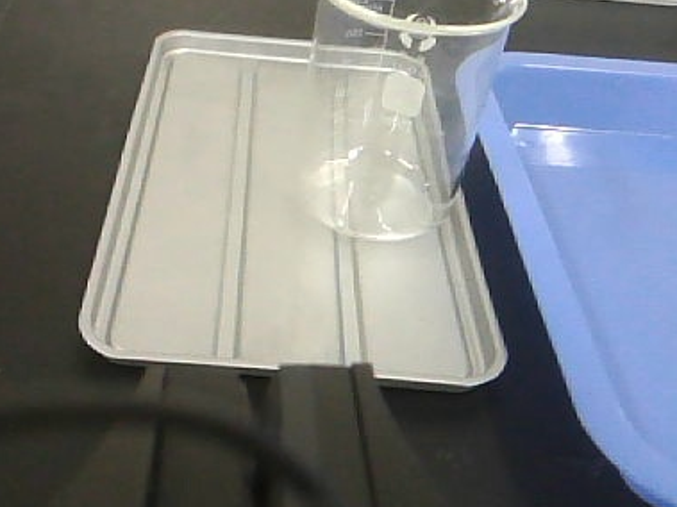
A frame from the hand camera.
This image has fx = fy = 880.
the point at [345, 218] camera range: 35.0 centimeters
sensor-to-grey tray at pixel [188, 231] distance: 34.3 centimeters
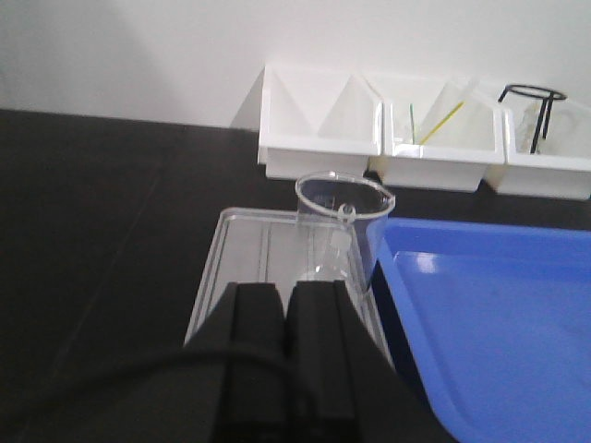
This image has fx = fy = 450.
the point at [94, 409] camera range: 28.1 centimeters
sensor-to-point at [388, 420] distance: 6.8 centimeters
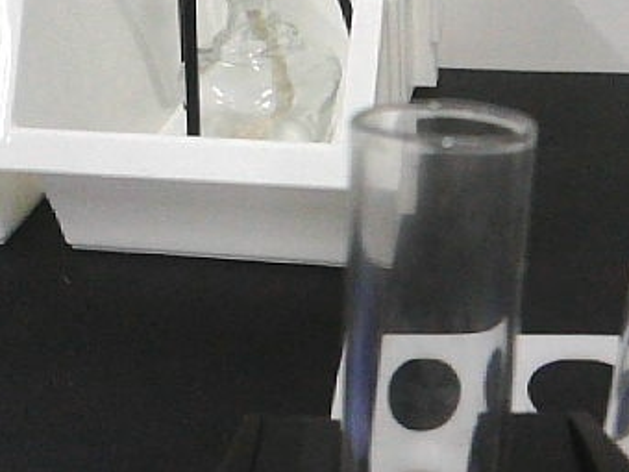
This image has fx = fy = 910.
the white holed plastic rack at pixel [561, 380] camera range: 32.4 centimeters
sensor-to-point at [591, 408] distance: 31.4 centimeters
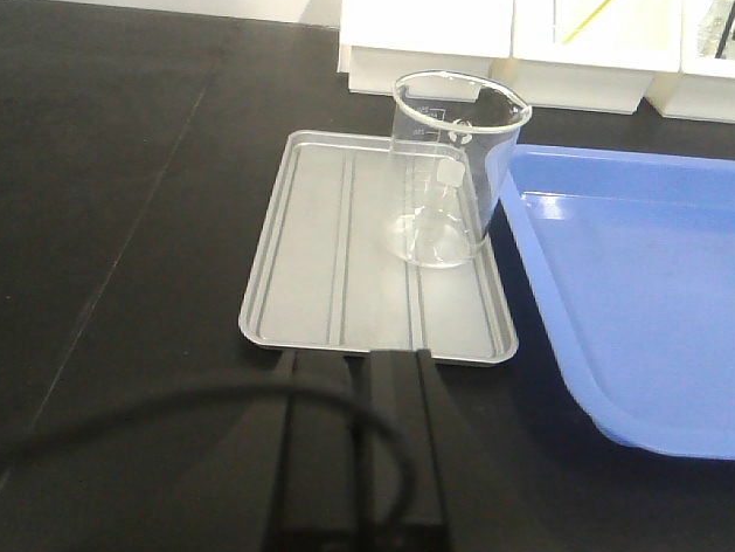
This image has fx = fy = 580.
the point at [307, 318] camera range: 30.9 centimeters
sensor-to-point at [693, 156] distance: 52.3 centimeters
